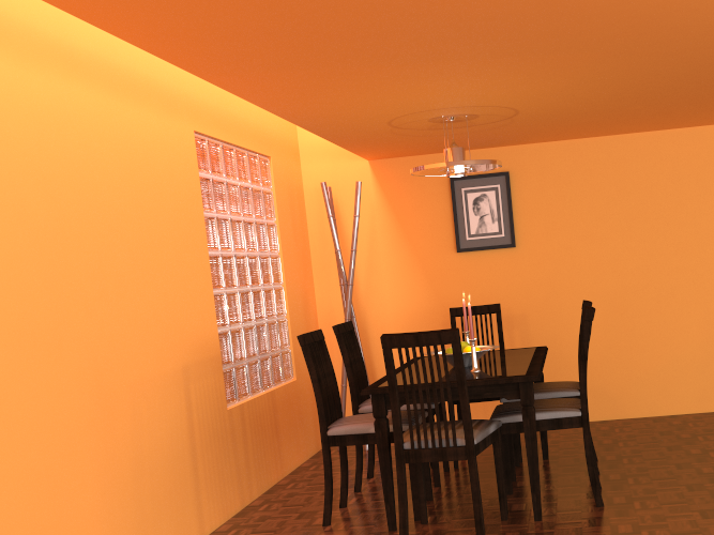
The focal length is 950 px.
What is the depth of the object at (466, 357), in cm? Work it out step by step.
Opposite edges: (436, 349), (499, 350)
Real size ≈ 27.6 cm
Apparent size = √((499 − 436)² + (350 − 349)²) = 63 px
Distance from the camera = focal length × real size ÷ apparent size = 950 × 27.6 ÷ 63 = 416.2 cm
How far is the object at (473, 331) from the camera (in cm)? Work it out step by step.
Opposite edges: (468, 294), (476, 377)
Real size ≈ 34.3 cm
Apparent size = √((476 − 468)² + (377 − 294)²) = 83 px
Distance from the camera = focal length × real size ÷ apparent size = 950 × 34.3 ÷ 83 = 392.6 cm
